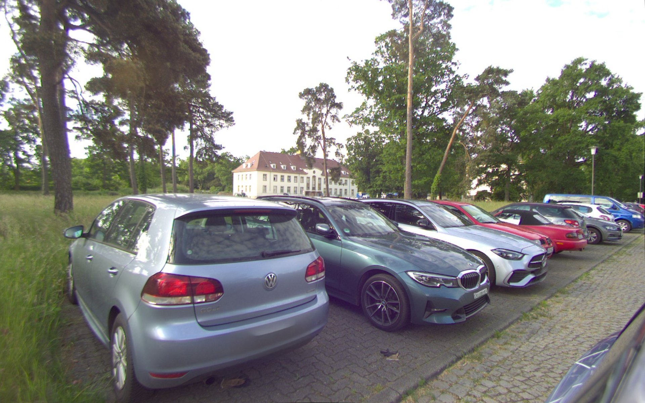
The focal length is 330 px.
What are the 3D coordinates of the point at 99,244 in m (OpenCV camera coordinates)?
(-2.17, 0.45, 3.30)

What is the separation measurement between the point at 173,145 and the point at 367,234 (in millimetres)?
34388

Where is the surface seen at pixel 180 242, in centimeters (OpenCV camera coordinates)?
(-188, 59, 455)

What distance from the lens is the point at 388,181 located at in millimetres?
76199

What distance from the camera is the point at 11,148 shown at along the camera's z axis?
240 ft

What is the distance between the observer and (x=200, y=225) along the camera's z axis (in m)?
2.63

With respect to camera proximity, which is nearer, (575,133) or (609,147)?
(575,133)

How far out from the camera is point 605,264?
27.2 ft

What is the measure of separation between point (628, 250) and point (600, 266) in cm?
428

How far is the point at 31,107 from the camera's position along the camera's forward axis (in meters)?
41.6

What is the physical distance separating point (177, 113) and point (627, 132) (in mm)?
73099

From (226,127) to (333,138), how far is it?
69.8 ft

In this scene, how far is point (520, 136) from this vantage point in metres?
56.3

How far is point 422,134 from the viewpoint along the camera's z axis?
51172 millimetres

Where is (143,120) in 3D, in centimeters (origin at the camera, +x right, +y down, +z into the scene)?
(-377, -160, 719)

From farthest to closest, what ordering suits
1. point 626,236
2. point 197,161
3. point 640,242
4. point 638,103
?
point 638,103, point 197,161, point 626,236, point 640,242

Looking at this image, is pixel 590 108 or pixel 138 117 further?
pixel 590 108

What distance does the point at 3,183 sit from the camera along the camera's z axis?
244 ft

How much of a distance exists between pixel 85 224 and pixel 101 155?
230 inches

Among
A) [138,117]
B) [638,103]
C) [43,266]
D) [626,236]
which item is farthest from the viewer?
[638,103]

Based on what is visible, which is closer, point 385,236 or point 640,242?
point 385,236

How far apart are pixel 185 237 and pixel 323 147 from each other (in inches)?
2230

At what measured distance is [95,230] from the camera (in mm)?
3732
